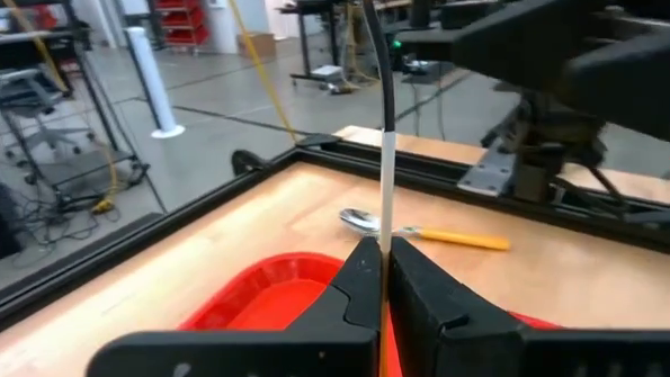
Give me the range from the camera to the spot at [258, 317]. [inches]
13.3 inches.
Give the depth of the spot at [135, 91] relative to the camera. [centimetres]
It's about 443.5 centimetres away.
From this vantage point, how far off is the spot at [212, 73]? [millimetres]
It's about 5656 millimetres away.
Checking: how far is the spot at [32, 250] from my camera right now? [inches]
The depth is 83.6 inches.
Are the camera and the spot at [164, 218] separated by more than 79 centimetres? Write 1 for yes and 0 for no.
0
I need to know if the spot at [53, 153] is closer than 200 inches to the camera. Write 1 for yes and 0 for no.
1
